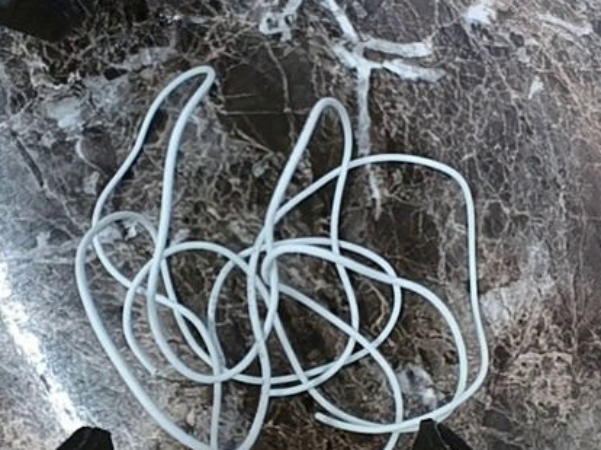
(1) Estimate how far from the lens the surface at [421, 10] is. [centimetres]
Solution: Roughly 15cm.
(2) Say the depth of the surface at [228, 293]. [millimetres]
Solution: Roughly 135mm.
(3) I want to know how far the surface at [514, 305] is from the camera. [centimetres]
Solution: Roughly 14cm.
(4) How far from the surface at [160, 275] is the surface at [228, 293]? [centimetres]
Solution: Roughly 2cm.
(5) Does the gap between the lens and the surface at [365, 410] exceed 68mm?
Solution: Yes.
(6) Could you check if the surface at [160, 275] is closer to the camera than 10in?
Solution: Yes.
